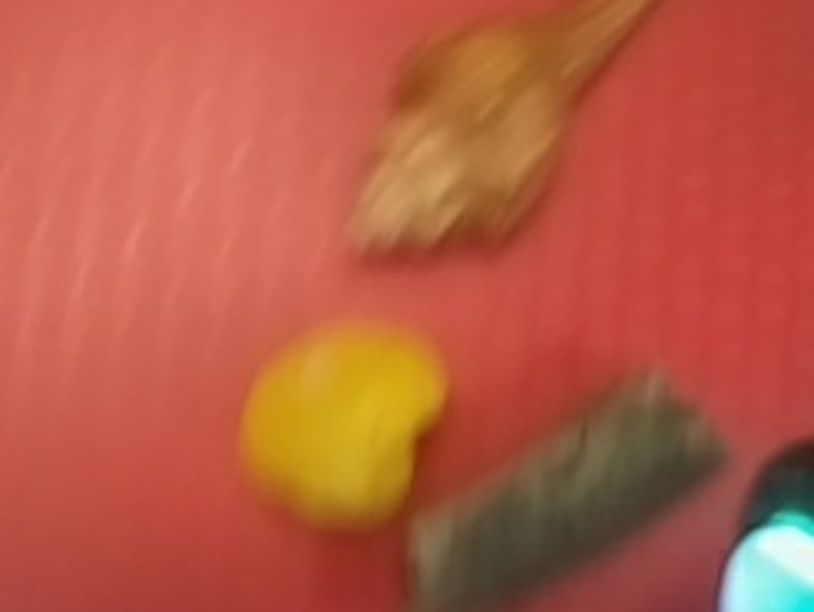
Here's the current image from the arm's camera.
Taking the shell as reference, the duck appears on the left side in the photo.
For the duck versus the shell in the camera frame, the vertical direction is down.
